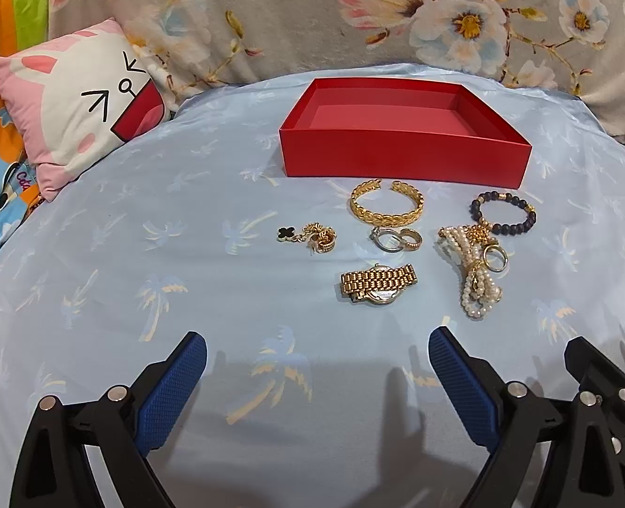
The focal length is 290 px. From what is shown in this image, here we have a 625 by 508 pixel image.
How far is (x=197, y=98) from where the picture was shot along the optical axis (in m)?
0.555

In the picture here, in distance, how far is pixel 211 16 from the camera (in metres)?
0.414

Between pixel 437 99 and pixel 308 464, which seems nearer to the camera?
pixel 308 464

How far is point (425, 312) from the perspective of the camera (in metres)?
0.152

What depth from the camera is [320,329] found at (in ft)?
0.498

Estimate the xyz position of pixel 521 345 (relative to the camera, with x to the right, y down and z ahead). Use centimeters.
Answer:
(11.8, 5.3, 12.6)

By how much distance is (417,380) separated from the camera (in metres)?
0.125

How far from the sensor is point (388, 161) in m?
0.235

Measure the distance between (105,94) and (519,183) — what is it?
65.8 cm

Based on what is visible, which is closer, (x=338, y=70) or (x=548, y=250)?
(x=548, y=250)

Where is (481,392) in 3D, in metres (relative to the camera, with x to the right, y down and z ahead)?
(0.049, 0.041, 0.066)

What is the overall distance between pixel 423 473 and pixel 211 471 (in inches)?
3.73

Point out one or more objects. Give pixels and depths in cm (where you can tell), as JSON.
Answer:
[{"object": "pearl strand", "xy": [474, 268]}, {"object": "dark bead bracelet", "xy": [502, 214]}, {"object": "empty red box", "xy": [404, 151], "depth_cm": 22.4}, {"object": "gold cuff bangle", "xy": [386, 205]}, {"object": "gold watch", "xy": [378, 285], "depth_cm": 15.8}]

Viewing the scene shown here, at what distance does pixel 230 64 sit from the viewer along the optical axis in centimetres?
51.3

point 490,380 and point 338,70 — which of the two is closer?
point 490,380

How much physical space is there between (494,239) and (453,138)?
9.2cm

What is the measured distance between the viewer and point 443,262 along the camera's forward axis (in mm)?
177

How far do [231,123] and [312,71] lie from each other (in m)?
0.228
